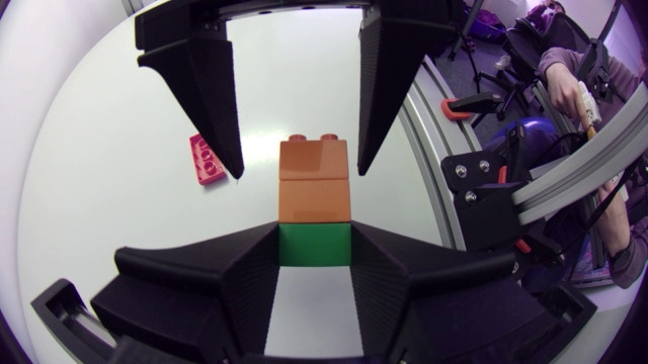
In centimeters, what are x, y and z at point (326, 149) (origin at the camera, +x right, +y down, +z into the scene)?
(0.6, -0.7, 11.0)

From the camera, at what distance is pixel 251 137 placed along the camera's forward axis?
262 millimetres

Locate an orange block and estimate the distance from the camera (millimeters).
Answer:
(315,182), 106 millimeters

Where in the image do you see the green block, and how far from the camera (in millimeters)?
[315,246], 97 millimeters

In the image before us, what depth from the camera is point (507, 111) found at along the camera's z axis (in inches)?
52.04

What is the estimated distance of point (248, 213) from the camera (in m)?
0.22

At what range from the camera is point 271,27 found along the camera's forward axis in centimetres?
37.0

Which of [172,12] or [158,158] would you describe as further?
[158,158]

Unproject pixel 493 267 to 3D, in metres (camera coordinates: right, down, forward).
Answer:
(0.041, 0.024, 0.036)

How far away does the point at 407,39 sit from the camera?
0.07 m

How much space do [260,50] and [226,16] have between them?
0.924 ft

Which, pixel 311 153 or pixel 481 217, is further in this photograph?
pixel 481 217

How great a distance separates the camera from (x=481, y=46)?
1.67 metres

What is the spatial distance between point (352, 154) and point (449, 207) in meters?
0.12

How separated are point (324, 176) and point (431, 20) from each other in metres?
0.08

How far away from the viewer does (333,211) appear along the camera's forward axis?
0.10 metres

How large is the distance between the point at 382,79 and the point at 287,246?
81 mm

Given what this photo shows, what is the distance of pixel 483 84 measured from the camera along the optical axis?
54.14 inches

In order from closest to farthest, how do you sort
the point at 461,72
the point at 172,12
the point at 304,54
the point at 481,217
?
the point at 172,12
the point at 481,217
the point at 304,54
the point at 461,72
